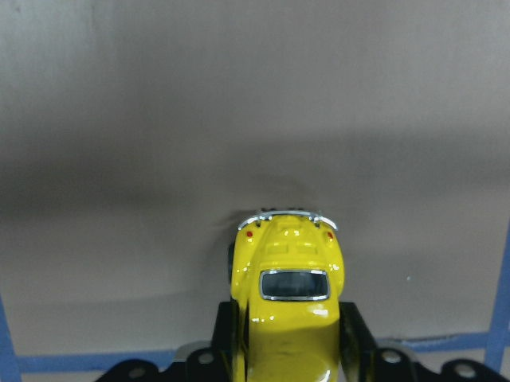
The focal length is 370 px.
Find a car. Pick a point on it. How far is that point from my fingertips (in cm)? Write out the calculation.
Where the fingertips would meet: at (285, 324), depth ≈ 16.0 cm
Car: at (288, 274), depth ≈ 13.2 cm
Forward = object depth − fingertip depth = 13.2 − 16.0 = -2.8 cm
Right of the fingertips ≈ -0.1 cm
Down from the fingertips ≈ -2.8 cm
Distance = √(forward² + right² + down²) = √((-2.8)² + (-0.1)² + (-2.8)²) = 4.0 cm
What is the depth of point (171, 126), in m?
0.152
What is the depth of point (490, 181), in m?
0.164
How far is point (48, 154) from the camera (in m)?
0.153
